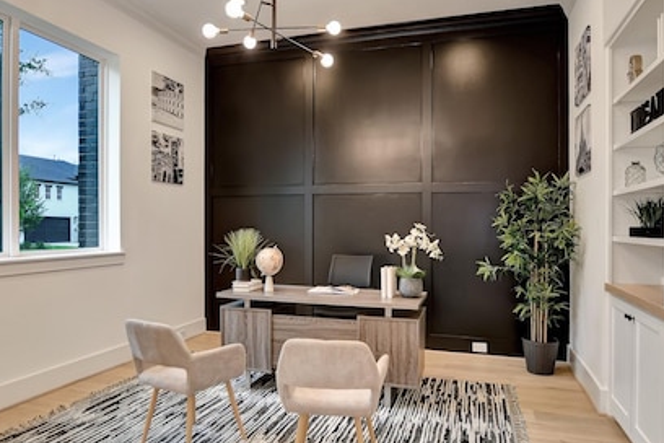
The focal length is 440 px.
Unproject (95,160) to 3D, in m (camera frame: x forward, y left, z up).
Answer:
(4.09, 2.18, 0.56)

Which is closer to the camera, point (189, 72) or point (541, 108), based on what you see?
point (541, 108)

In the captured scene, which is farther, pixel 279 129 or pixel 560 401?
pixel 279 129

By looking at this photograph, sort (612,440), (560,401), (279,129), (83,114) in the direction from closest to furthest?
(612,440), (560,401), (83,114), (279,129)

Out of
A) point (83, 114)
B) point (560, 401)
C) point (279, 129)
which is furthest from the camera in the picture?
point (279, 129)

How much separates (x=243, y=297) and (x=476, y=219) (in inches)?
94.3

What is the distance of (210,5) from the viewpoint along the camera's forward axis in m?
4.16

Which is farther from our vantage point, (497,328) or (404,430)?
(497,328)

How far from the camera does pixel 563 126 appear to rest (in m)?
4.09

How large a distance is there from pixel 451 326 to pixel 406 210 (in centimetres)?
126

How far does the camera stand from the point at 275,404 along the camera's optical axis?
3.10 metres

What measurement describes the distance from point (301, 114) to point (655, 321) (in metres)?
3.79

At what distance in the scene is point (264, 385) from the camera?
349 cm

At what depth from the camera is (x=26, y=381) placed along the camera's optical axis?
3.17 metres

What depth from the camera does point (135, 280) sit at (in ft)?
14.0

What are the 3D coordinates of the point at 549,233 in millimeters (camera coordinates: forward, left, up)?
(3627, -1816, -104)

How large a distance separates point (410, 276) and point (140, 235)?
272cm

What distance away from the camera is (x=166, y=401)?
313 cm

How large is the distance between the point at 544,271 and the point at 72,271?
154 inches

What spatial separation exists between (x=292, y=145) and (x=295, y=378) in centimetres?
334

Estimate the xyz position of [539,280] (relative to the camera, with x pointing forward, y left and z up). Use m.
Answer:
(3.71, -1.78, -0.51)

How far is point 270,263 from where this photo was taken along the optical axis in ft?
11.5

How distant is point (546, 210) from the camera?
3.75 m
